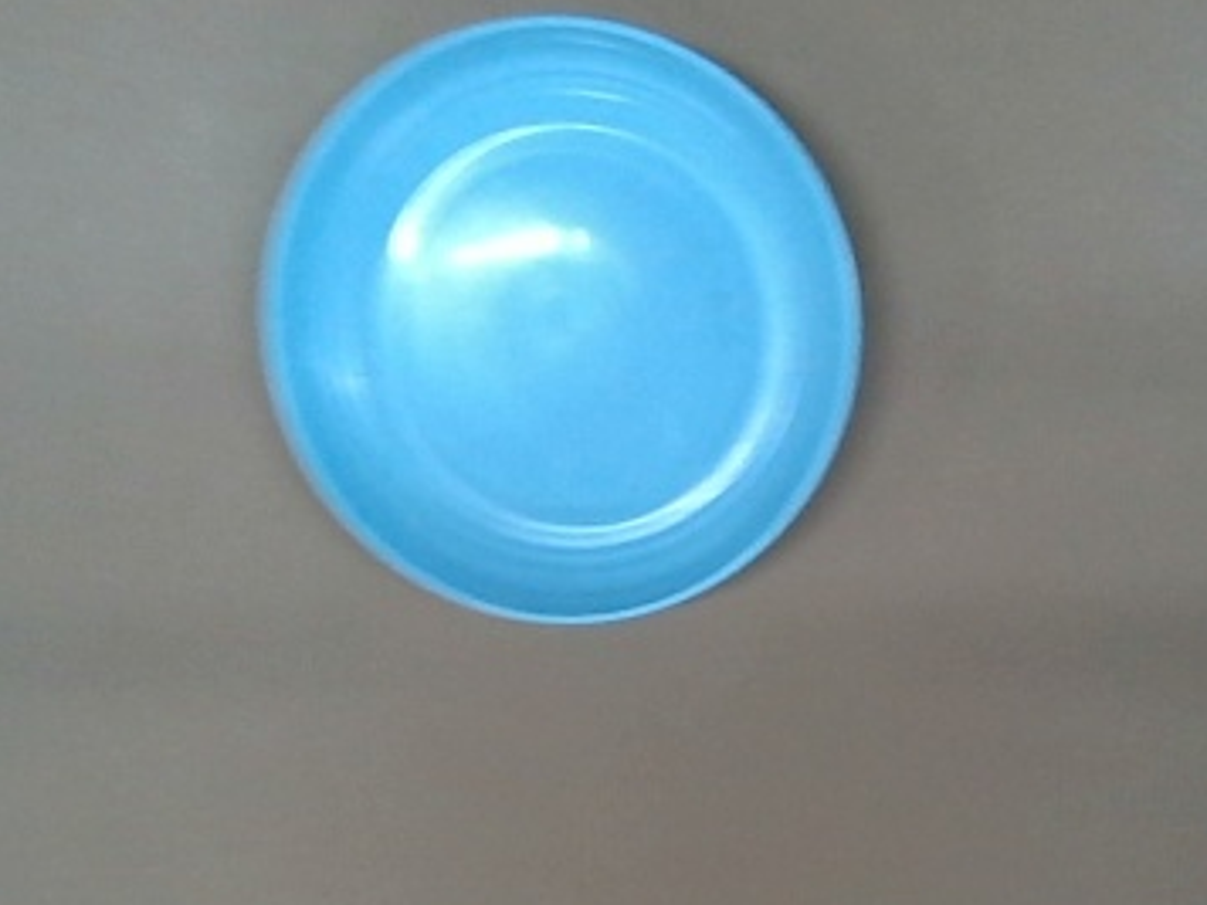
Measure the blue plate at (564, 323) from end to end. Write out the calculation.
True span ≈ 19.8 cm
Edges: (561, 18), (561, 621)
Span in the image = 621 - 18 = 603 px
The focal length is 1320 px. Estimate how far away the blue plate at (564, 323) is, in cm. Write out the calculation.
Distance from the camera = focal length × true span / span in the image = 1320 × 19.8 / 603 = 43.3 cm
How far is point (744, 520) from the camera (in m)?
0.460
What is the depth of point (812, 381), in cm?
44.6
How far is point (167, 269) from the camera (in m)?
0.462
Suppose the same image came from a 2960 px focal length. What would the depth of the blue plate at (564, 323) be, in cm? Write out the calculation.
Distance from the camera = focal length × true span / span in the image = 2960 × 19.8 / 603 = 97.2 cm
